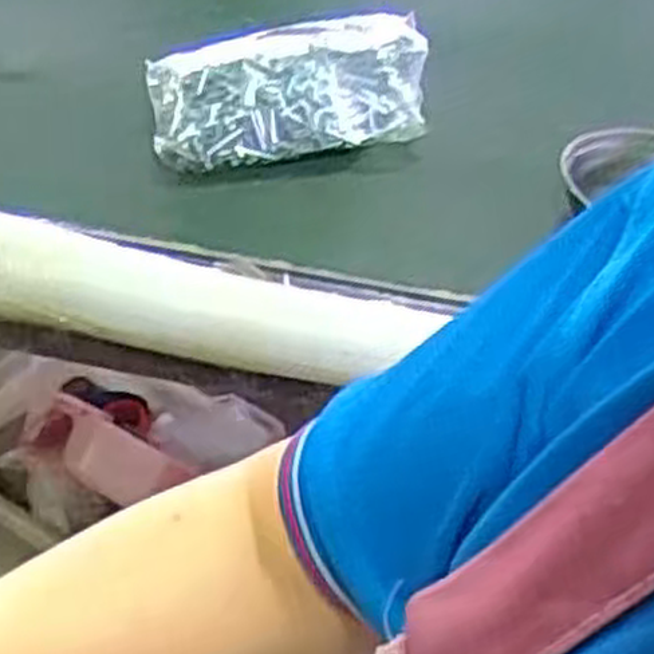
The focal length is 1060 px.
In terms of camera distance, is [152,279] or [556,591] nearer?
[556,591]

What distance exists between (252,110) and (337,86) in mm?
97

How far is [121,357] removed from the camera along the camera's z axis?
89.6cm

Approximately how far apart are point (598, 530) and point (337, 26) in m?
0.86

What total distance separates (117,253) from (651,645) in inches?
27.32

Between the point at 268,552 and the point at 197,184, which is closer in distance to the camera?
the point at 268,552

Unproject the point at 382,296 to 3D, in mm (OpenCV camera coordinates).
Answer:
(44, -25, 858)

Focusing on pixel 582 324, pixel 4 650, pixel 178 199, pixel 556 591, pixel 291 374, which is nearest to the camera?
pixel 556 591

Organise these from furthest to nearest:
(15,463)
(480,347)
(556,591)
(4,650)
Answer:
(15,463) > (4,650) > (480,347) > (556,591)

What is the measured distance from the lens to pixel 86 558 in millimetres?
388

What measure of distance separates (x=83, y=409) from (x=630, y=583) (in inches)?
59.72

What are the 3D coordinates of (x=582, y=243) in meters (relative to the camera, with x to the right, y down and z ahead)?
(0.073, -0.024, 0.308)

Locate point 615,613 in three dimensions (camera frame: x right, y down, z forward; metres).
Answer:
(0.060, 0.059, 0.232)

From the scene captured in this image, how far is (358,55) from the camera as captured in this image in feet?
3.33

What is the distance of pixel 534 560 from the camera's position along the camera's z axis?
0.25 meters

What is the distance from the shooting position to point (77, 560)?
0.39 m

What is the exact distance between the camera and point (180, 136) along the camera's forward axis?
3.146 feet

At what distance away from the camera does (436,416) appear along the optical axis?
33.2cm

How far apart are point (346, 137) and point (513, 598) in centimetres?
79.7

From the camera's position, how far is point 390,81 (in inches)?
40.53

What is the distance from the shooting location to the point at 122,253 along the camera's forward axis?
866 mm

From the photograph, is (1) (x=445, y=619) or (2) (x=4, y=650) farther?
(2) (x=4, y=650)

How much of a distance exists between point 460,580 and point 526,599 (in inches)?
0.84
